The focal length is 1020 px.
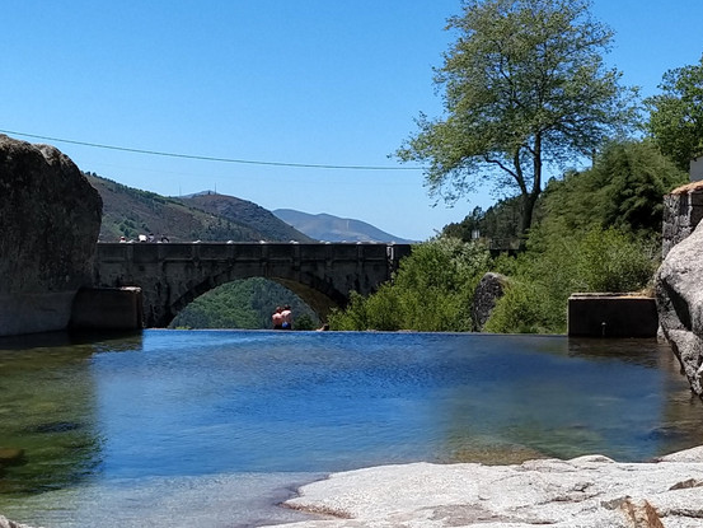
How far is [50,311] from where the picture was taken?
80.6 ft

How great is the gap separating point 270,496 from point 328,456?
2.02 meters

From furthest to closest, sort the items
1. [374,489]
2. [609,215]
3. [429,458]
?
[609,215], [429,458], [374,489]

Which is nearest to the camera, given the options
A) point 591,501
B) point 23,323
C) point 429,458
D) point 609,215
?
point 591,501

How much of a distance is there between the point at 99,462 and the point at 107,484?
1015 millimetres

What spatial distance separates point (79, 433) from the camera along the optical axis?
11286mm

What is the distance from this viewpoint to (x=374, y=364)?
17502 millimetres

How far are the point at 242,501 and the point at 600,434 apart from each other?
178 inches

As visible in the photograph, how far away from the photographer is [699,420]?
11.3 m

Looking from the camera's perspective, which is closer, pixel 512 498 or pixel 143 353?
pixel 512 498

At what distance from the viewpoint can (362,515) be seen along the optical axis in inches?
272

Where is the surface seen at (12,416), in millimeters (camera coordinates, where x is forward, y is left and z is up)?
(12303, 4008, -1820)

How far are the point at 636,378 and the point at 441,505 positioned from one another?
8688mm

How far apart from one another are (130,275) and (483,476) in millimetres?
30964

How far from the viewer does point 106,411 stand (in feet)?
41.9

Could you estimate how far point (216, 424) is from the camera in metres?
11.8

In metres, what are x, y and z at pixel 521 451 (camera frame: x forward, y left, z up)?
(9.86, -1.68, -1.84)

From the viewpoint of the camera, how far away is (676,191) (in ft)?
77.5

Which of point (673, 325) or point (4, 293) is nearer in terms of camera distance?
point (673, 325)

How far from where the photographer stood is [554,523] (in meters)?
5.66

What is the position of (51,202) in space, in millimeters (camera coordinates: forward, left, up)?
(24176, 6877, 1375)

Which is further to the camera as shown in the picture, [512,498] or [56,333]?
[56,333]

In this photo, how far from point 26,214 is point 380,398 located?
1256 centimetres
